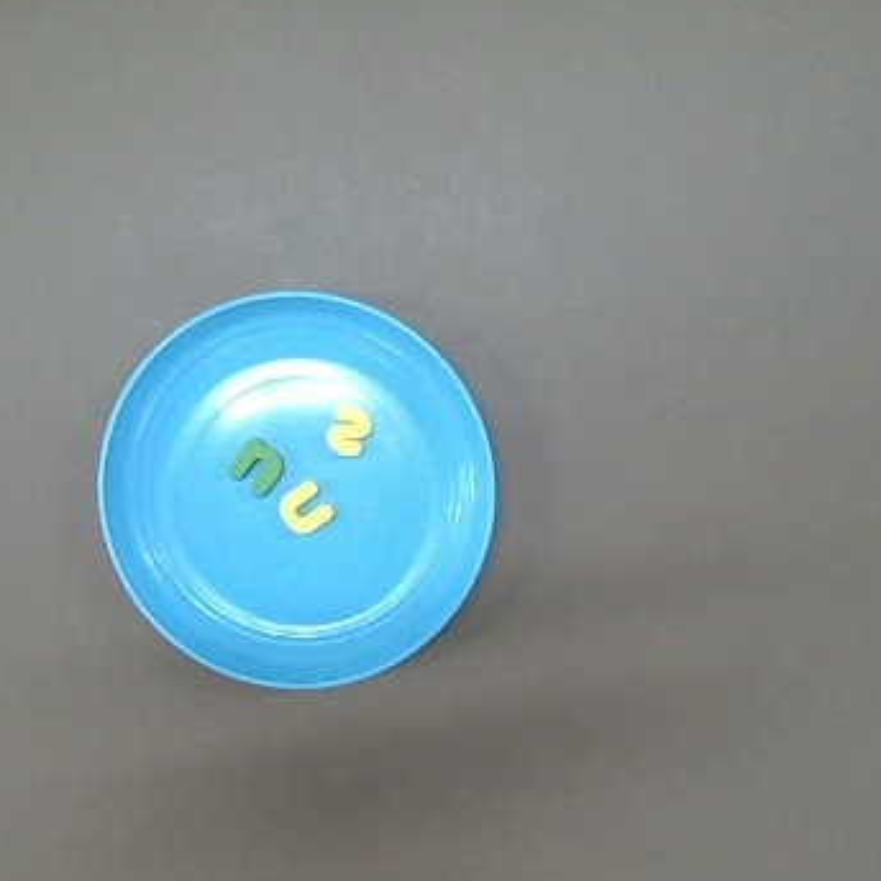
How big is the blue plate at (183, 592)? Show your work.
True size ≈ 19.9 cm
Edges: (98, 490), (498, 490)
Size in pixels = 498 − 98 = 400 px
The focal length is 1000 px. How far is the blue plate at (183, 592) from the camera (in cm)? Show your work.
Distance from the camera = focal length × true size ÷ size in pixels = 1000 × 19.9 ÷ 400 = 49.8 cm
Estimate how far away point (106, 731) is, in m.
0.538
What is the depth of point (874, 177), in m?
0.487
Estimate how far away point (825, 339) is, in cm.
50.0
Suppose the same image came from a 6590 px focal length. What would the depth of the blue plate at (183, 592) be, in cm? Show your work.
Distance from the camera = focal length × true size ÷ size in pixels = 6590 × 19.9 ÷ 400 = 327.9 cm
